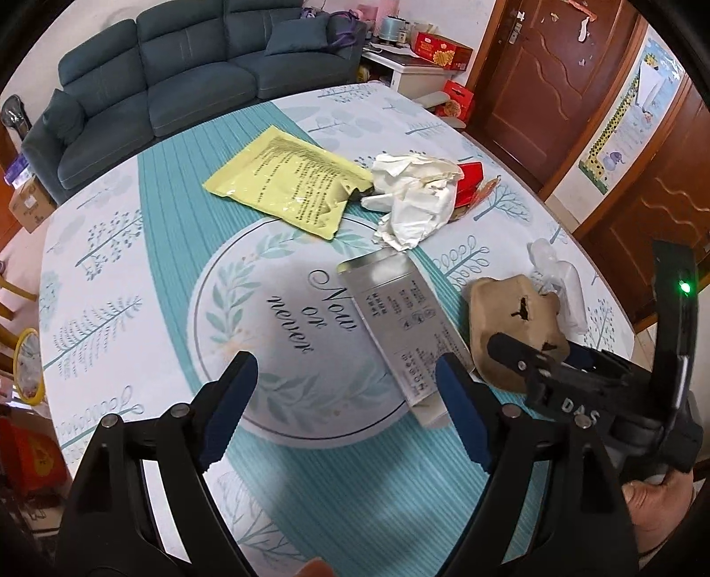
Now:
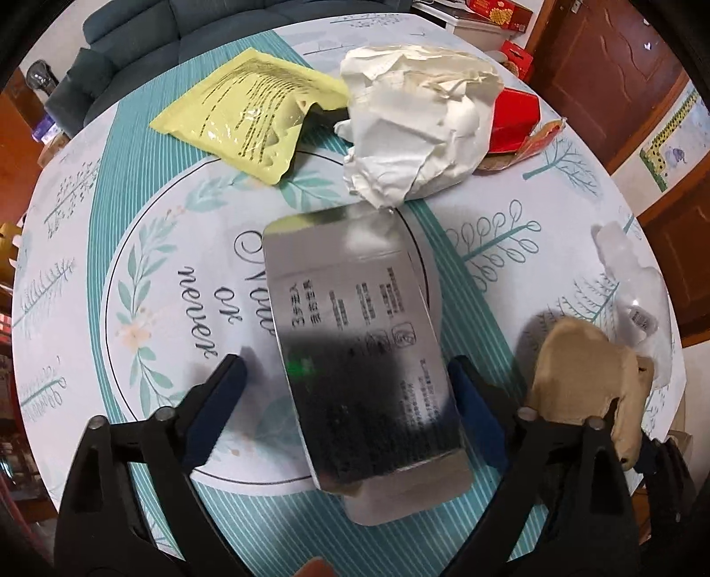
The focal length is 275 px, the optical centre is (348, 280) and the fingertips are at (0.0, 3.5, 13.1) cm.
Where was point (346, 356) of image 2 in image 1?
[405, 327]
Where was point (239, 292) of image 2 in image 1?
[320, 308]
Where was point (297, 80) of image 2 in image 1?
[331, 165]
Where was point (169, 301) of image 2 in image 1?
[264, 321]
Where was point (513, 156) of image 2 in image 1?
[467, 207]
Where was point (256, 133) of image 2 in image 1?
[311, 204]
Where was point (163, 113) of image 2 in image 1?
[213, 178]
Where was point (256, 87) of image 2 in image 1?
[303, 168]
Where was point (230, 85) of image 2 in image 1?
[278, 163]
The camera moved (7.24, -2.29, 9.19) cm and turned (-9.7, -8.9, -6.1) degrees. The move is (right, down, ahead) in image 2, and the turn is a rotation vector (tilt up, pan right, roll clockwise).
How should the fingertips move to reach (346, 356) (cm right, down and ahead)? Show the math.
Match in image 1: (405, 327)
Lens distortion: small
Without the rotation = (405, 327) rotated by (9.7, 8.9, 6.1) degrees = (447, 289)
Shift in x = 447 - 346 = 101 px
Pixels from centre = 447 - 348 = 99 px
Depth = (focal length * move right - pixels from centre * move ahead) / shift = (275 * 7.24 - 99 * 9.19) / 101 = (1991 - 909.81) / 101 = 1081.19 / 101 = 10.7 cm
Right of the camera = (x - centre x) * depth / focal length = (346 - 348) * 10.7 / 275 = -0.1 cm
Down from the camera = (y - centre y) * depth / focal length = (356 - 280) * 10.7 / 275 = 3.0 cm
From the fingertips = (right, down, depth) - fingertips = (-0.1, 3.0, 10.7) - (0.0, 3.5, 13.1) = (-0.1, -0.5, -2.4) cm
Would closing now pinch that exact spot? maybe
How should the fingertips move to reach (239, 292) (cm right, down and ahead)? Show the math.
Match in image 1: (320, 308)
Lens distortion: small
Without the rotation = (320, 308) rotated by (9.7, 8.9, 6.1) degrees = (363, 260)
Shift in x = 363 - 239 = 124 px
Pixels from centre = 363 - 348 = 15 px
Depth = (focal length * move right - pixels from centre * move ahead) / shift = (275 * 7.24 - 15 * 9.19) / 124 = (1991 - 137.85) / 124 = 1853.15 / 124 = 14.9 cm
Right of the camera ~ -6.3 cm
Down from the camera ~ 0.7 cm
From the fingertips = (right, down, depth) - fingertips = (-6.3, 0.7, 14.9) - (0.0, 3.5, 13.1) = (-6.3, -2.8, 1.8) cm
Would closing now pinch that exact spot? no
